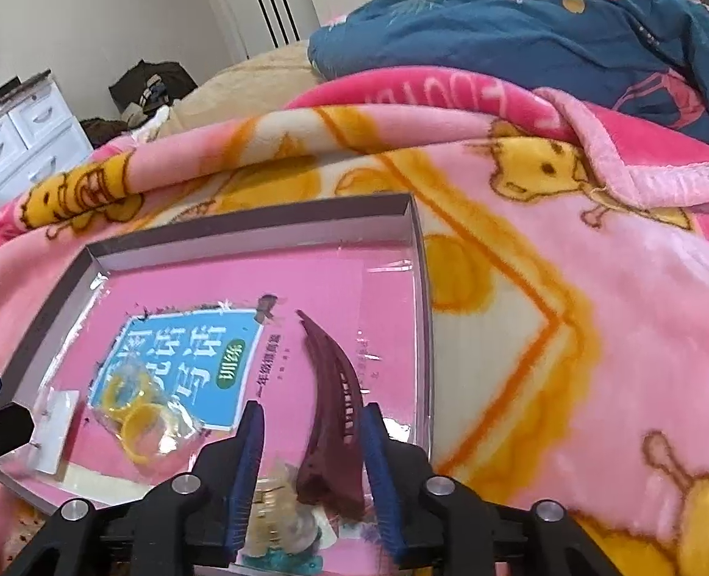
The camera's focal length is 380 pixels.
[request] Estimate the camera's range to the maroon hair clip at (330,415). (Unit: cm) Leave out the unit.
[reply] 16.7
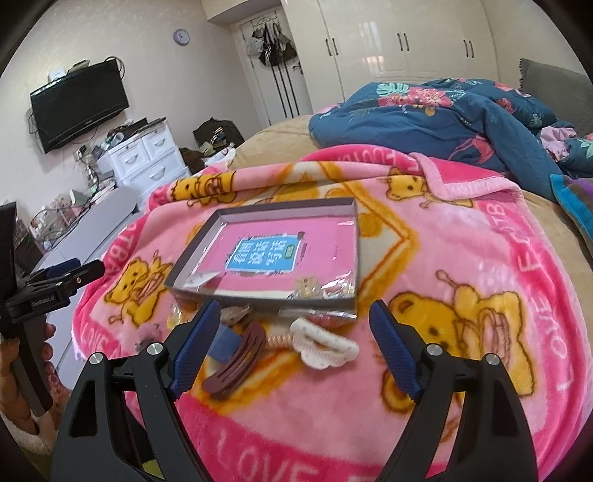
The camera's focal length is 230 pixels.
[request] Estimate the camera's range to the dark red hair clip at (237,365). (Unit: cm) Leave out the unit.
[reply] 23.2
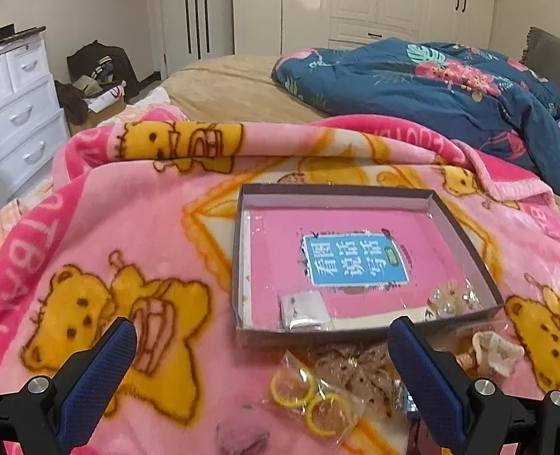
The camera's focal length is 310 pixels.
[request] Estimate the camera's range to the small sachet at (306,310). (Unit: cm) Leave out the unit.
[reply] 28.0
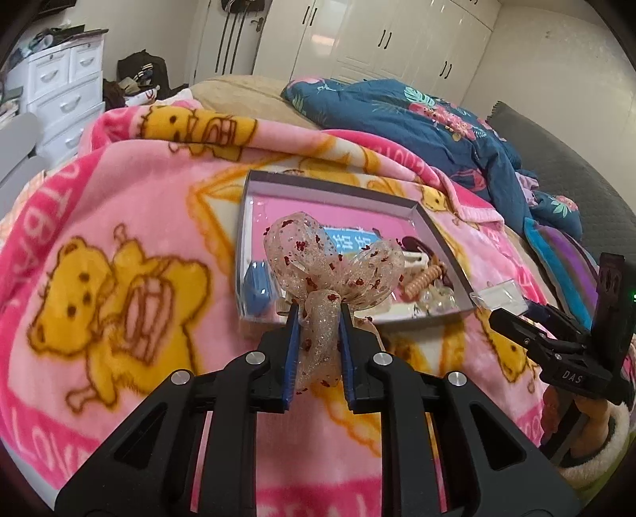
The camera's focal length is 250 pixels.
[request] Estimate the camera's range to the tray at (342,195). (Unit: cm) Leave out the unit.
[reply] 38.2
